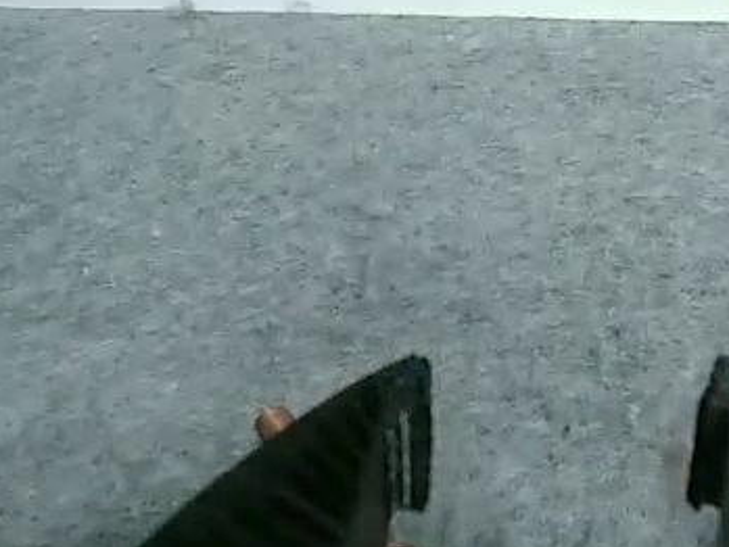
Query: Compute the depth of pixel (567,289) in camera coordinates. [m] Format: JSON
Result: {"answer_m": 0.293}
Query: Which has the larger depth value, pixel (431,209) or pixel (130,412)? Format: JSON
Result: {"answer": "pixel (431,209)"}
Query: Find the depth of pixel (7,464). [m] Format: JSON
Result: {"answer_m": 0.275}
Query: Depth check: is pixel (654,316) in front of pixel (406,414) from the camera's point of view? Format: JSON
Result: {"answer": false}
